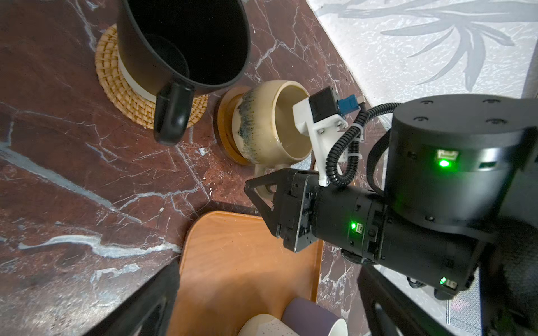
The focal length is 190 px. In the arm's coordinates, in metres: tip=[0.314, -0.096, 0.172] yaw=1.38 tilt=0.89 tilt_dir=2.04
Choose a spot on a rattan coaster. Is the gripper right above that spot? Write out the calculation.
Rattan coaster: at (135, 106)
Going straight down, the gripper lands at: (163, 220)
Error right in the image ~ -0.029 m
Error up in the image ~ 0.112 m
Image right, in the arm's axes = (cos(yaw), sin(yaw)) = (cos(1.38), sin(1.38)) = (0.190, 0.982)
Image up, in the arm's axes = (-sin(yaw), cos(yaw)) = (-0.982, 0.190)
Move = error right * image right + error up * image up = -0.029 * (0.190, 0.982) + 0.112 * (-0.982, 0.190) = (-0.115, -0.007) m
Goal = tip + move = (0.314, -0.096) + (-0.115, -0.007) = (0.199, -0.103) m
Length of the move = sqrt((-0.115)**2 + (-0.007)**2) = 0.115 m
Lined up (within 0.02 m)? 0.115 >= 0.02, so no
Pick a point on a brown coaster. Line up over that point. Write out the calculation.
Brown coaster: at (227, 105)
Going straight down, the gripper lands at: (163, 220)
Error right in the image ~ 0.071 m
Error up in the image ~ 0.134 m
Image right, in the arm's axes = (cos(yaw), sin(yaw)) = (cos(1.38), sin(1.38)) = (0.190, 0.982)
Image up, in the arm's axes = (-sin(yaw), cos(yaw)) = (-0.982, 0.190)
Move = error right * image right + error up * image up = 0.071 * (0.190, 0.982) + 0.134 * (-0.982, 0.190) = (-0.118, 0.095) m
Goal = tip + move = (0.314, -0.096) + (-0.118, 0.095) = (0.196, -0.001) m
Length of the move = sqrt((-0.118)**2 + 0.095**2) = 0.151 m
Lined up to begin with (within 0.02 m)? 0.151 >= 0.02, so no
